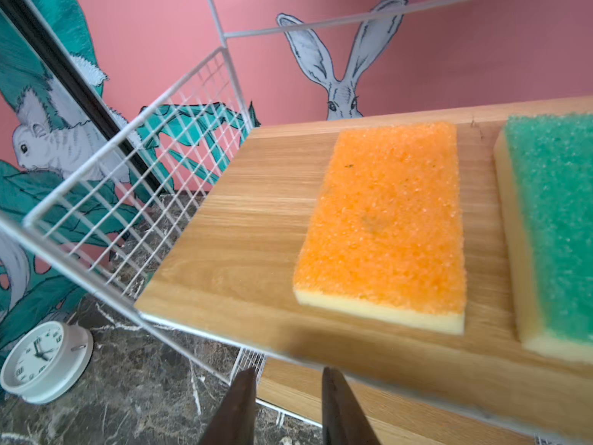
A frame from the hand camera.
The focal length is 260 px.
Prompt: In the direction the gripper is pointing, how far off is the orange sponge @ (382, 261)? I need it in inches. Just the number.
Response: 1.1

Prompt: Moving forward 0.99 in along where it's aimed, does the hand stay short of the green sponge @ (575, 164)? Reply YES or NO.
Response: YES

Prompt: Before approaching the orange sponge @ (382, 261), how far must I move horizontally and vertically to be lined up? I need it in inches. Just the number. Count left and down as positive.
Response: [-1.5, -1.2]

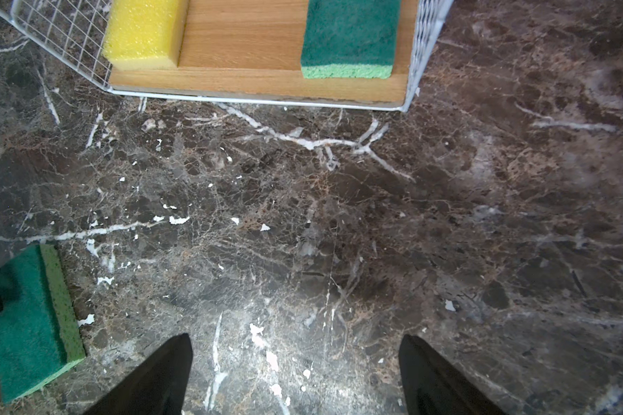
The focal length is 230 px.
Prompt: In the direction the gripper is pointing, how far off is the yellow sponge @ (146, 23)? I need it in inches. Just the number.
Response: 8.1

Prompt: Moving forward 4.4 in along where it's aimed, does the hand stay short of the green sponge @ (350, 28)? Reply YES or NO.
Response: YES

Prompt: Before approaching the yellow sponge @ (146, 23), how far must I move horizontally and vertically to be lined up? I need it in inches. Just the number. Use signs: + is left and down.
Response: [5.5, -5.5]

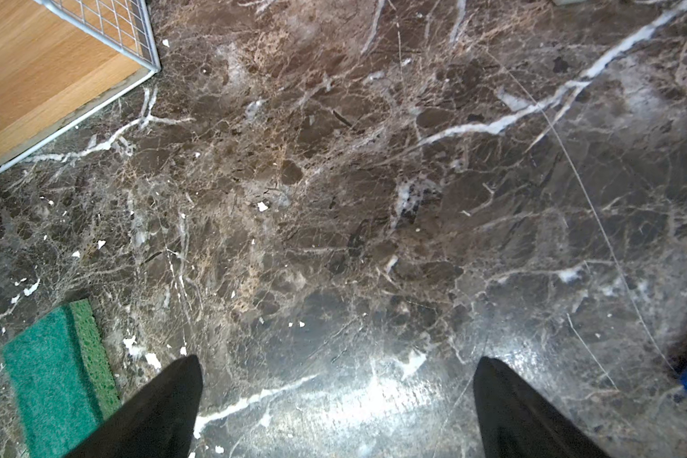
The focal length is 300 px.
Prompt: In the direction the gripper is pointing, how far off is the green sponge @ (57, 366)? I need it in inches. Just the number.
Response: 3.5

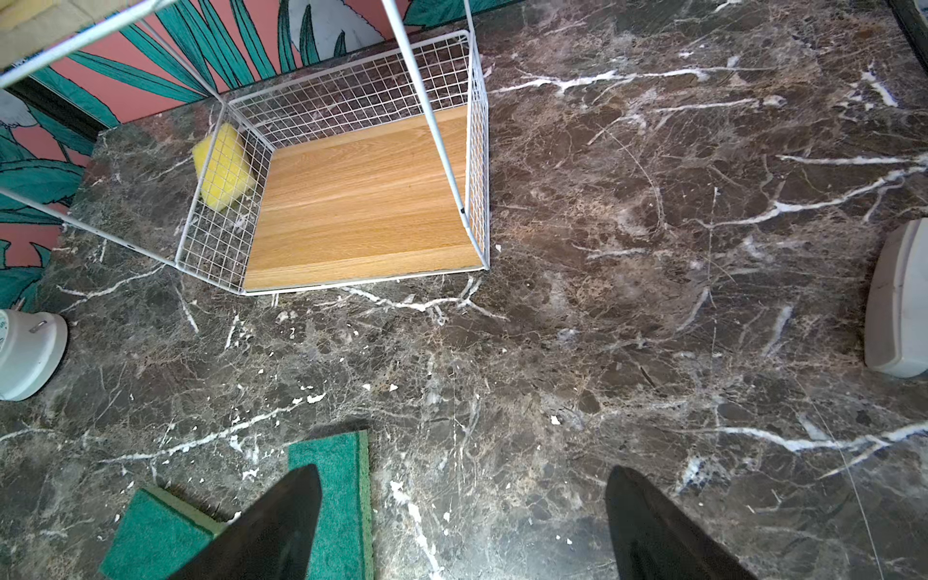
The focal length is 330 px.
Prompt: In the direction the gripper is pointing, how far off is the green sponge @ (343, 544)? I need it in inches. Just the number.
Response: 3.5

